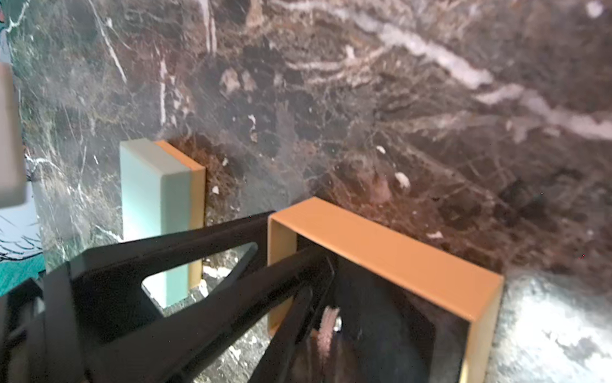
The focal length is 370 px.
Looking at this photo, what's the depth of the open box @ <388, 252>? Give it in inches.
4.7

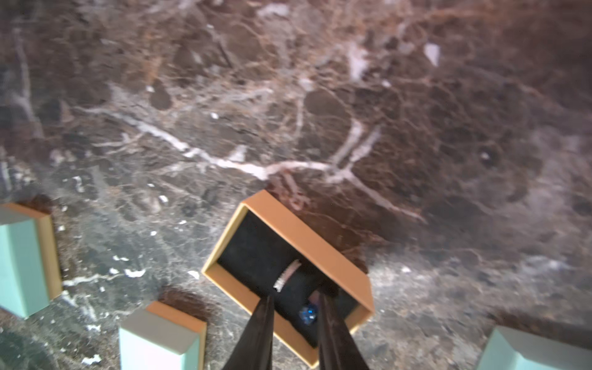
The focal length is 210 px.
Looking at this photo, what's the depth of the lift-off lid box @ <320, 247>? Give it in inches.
4.2

